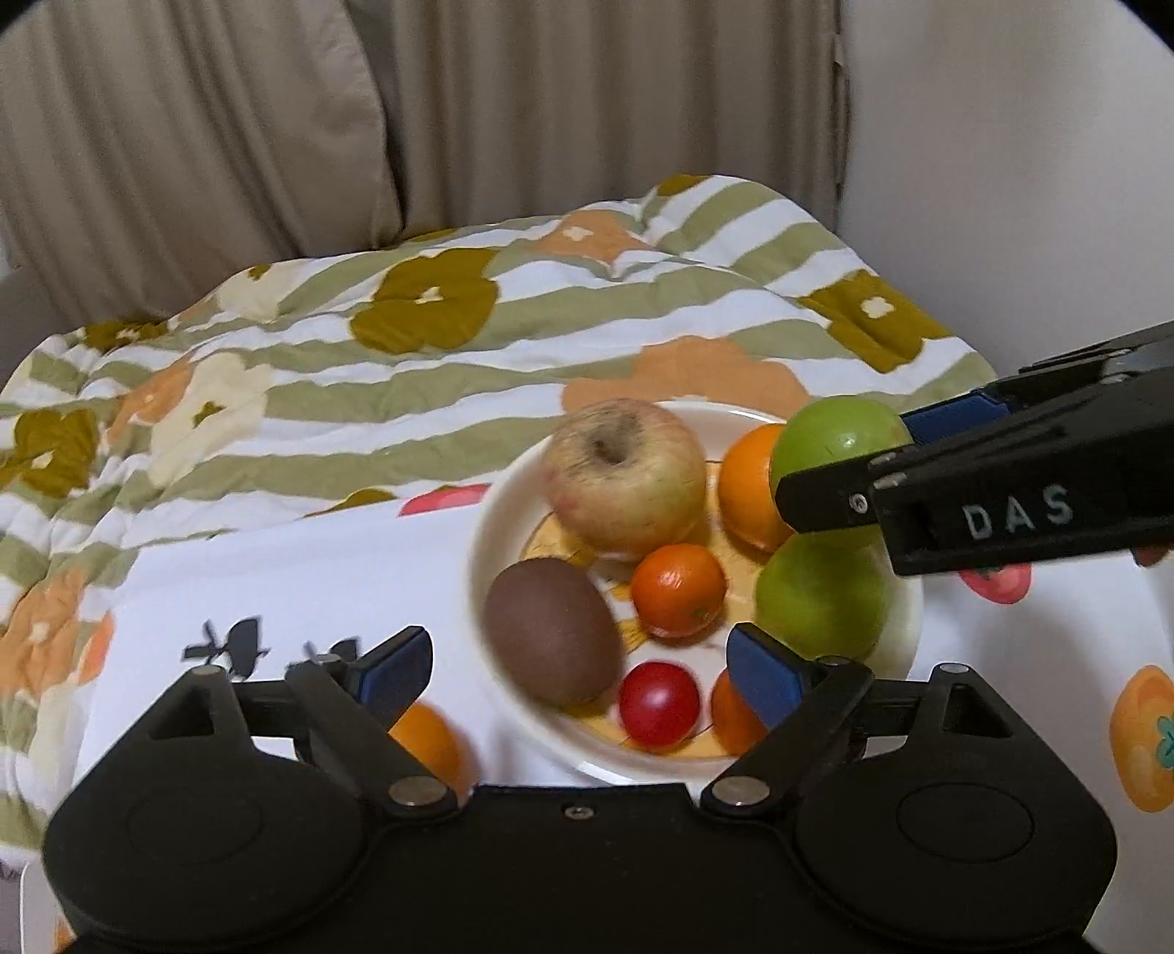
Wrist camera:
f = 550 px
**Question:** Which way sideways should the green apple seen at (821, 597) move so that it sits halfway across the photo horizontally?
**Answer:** left

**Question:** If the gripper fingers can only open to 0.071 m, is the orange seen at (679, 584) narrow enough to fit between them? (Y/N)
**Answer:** Y

